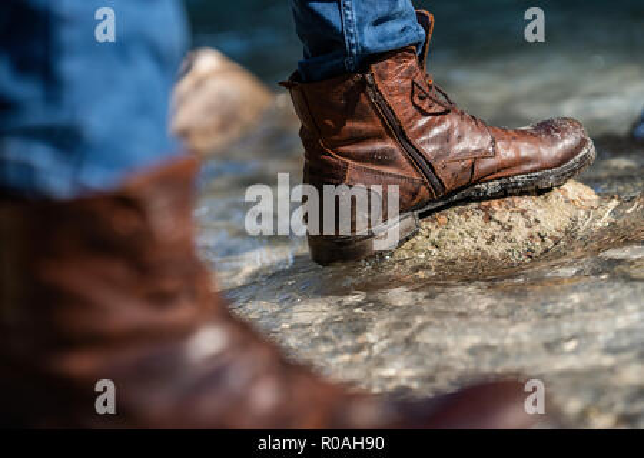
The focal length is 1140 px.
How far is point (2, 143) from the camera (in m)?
0.71
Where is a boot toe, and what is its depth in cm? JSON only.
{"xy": [563, 139], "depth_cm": 119.0}
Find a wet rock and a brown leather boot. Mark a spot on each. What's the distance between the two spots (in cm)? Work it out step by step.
Wet rock: at (503, 228), depth ≈ 115.0 cm
Brown leather boot: at (418, 146), depth ≈ 110.7 cm
Gap in the image plane ≈ 11.9 cm
Depth gap = 115.0 − 110.7 = 4.3 cm
Distance = √(gap in the image plane² + depth gap²) = √(11.9² + 4.3²) = 12.7 cm
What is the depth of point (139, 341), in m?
0.73
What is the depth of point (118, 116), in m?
0.72
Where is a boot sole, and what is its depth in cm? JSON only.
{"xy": [414, 218], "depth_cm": 113.7}
